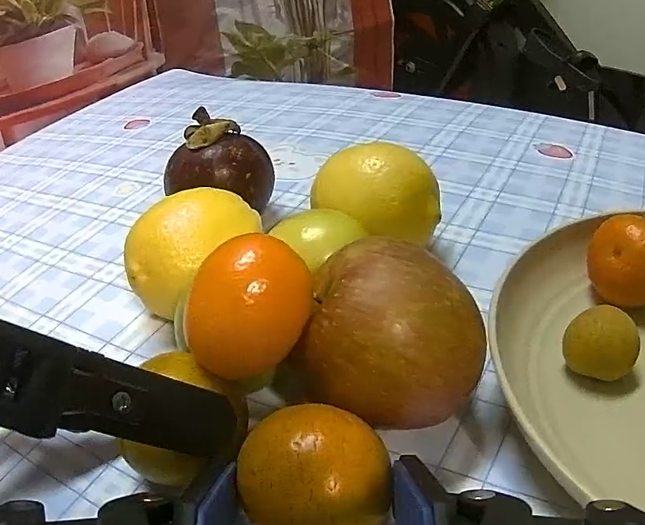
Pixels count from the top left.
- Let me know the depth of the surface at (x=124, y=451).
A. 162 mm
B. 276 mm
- A
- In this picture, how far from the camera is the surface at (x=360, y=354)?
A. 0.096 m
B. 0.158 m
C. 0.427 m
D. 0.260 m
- B
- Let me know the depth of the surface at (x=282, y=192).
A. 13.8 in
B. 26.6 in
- A
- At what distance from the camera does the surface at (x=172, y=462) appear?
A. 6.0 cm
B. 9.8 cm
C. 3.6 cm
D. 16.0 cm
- D
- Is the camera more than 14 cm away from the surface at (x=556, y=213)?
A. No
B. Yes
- B
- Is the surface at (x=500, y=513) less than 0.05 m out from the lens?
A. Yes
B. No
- B
